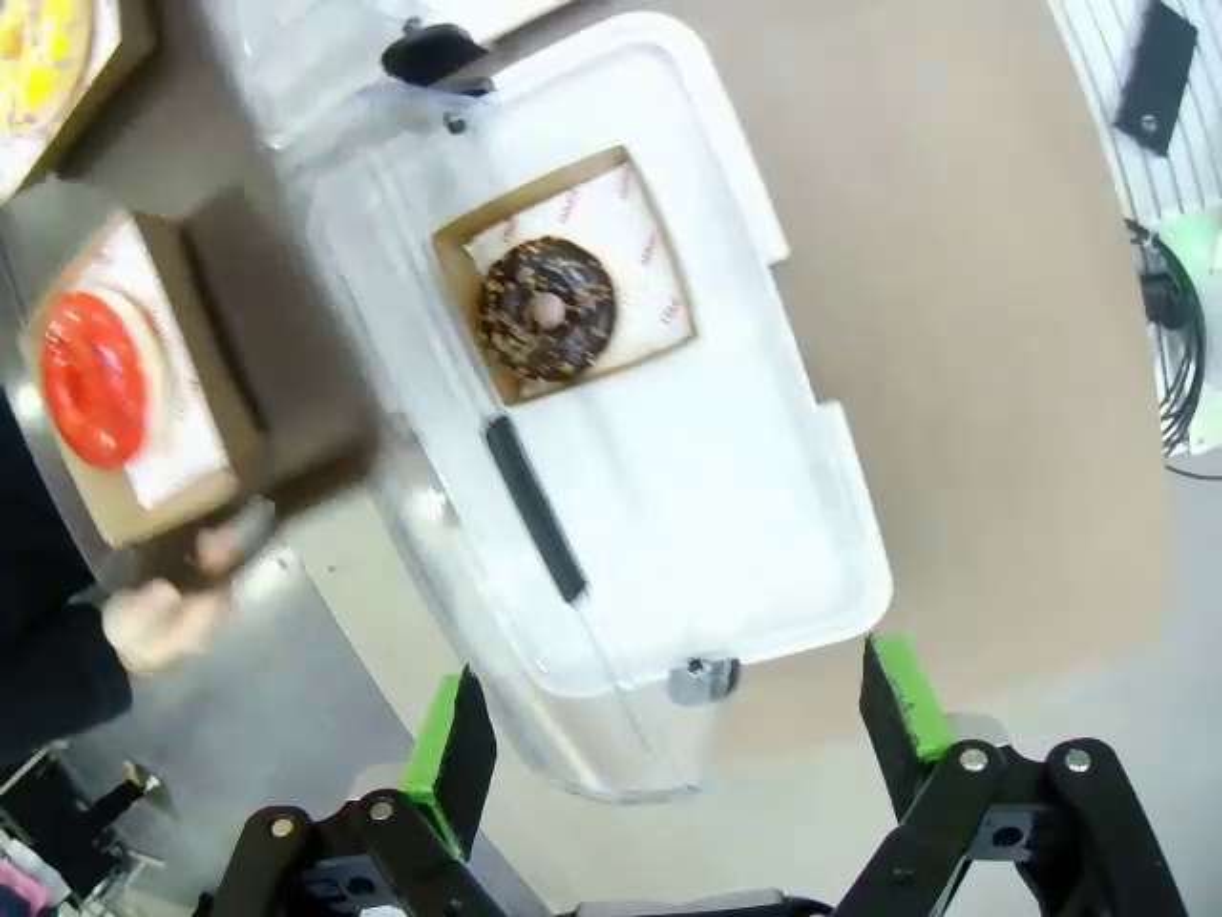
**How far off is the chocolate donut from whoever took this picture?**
42.4 centimetres

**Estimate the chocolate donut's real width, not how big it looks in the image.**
8.6 centimetres

